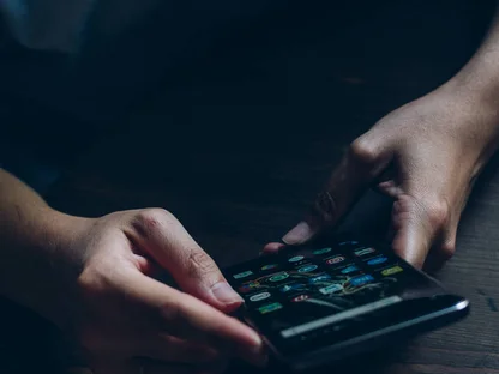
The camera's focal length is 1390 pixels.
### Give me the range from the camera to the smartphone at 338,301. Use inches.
23.5 in

